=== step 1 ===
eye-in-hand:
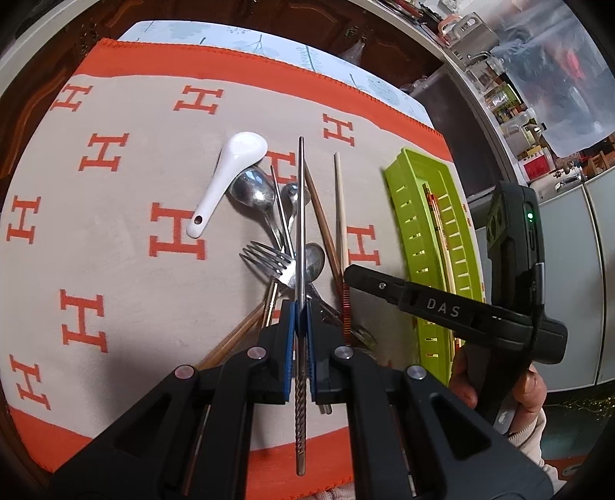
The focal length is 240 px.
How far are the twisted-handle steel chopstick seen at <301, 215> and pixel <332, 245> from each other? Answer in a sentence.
The twisted-handle steel chopstick seen at <301, 215> and pixel <332, 245> sit about 8.5 cm from each other.
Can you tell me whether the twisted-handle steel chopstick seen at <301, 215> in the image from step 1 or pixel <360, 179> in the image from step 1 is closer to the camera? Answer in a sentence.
Depth-wise, of the twisted-handle steel chopstick seen at <301, 215> in the image from step 1 and pixel <360, 179> in the image from step 1, the nearer is the twisted-handle steel chopstick seen at <301, 215> in the image from step 1.
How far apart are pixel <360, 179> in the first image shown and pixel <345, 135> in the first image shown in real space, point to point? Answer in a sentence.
The actual distance between pixel <360, 179> in the first image shown and pixel <345, 135> in the first image shown is close to 6.7 cm.
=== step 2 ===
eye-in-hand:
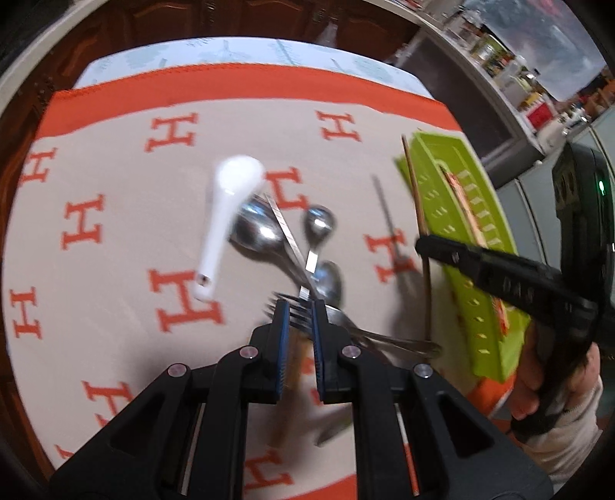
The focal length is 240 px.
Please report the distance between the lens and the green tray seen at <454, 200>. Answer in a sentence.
Looking through the camera, the green tray seen at <454, 200> is about 19.4 cm away.
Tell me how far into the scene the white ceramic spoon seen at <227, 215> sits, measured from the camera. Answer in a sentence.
The camera sees the white ceramic spoon seen at <227, 215> at a depth of 15.8 cm.
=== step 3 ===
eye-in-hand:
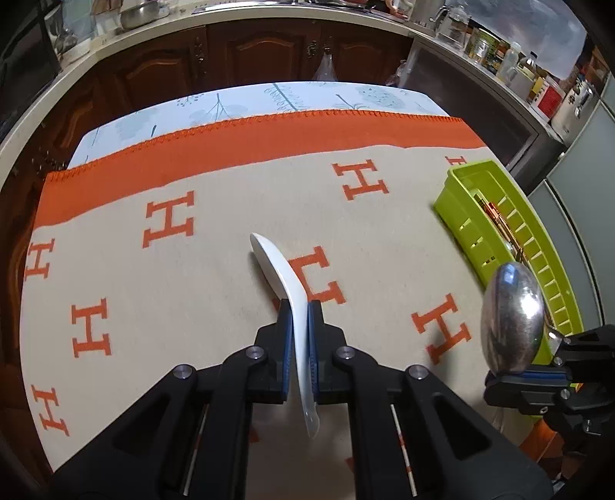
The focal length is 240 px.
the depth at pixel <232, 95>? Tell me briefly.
The camera sees pixel <232, 95> at a depth of 28.9 cm.
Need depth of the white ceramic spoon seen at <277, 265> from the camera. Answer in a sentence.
The white ceramic spoon seen at <277, 265> appears at a camera distance of 13.8 cm.
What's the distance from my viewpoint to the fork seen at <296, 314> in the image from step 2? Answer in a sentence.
The camera is separated from the fork seen at <296, 314> in the image from step 2 by 15.5 cm.
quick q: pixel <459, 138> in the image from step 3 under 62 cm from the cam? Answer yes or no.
Yes.
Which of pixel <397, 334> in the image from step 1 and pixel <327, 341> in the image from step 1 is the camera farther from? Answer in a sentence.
Of pixel <397, 334> in the image from step 1 and pixel <327, 341> in the image from step 1, the more remote from the camera is pixel <397, 334> in the image from step 1.
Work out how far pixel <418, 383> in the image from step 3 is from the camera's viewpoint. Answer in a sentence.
Pixel <418, 383> in the image from step 3 lies at roughly 5.7 cm from the camera.
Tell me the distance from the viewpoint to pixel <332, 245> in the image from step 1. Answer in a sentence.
The camera is separated from pixel <332, 245> in the image from step 1 by 22.3 cm.
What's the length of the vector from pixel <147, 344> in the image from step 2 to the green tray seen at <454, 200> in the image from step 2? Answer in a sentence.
Going straight from pixel <147, 344> in the image from step 2 to the green tray seen at <454, 200> in the image from step 2 covers 28.7 cm.
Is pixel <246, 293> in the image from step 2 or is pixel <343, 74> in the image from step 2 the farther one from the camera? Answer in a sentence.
Looking at pixel <246, 293> in the image from step 2 and pixel <343, 74> in the image from step 2, the one further back is pixel <343, 74> in the image from step 2.
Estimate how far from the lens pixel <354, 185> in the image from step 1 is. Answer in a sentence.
The camera's distance to pixel <354, 185> in the image from step 1 comes out to 26.1 cm.
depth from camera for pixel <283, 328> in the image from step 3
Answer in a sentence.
Looking through the camera, pixel <283, 328> in the image from step 3 is about 9.7 cm away.
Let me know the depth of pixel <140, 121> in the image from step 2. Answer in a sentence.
Along the camera's viewing axis, pixel <140, 121> in the image from step 2 is 17.4 cm out.
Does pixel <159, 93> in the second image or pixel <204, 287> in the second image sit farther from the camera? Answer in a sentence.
Between pixel <159, 93> in the second image and pixel <204, 287> in the second image, the more distant from the lens is pixel <159, 93> in the second image.
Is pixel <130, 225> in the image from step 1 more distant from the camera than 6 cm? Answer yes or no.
Yes.
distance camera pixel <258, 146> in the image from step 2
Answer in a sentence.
Relative to the camera, pixel <258, 146> in the image from step 2 sits at a depth of 20.1 cm.
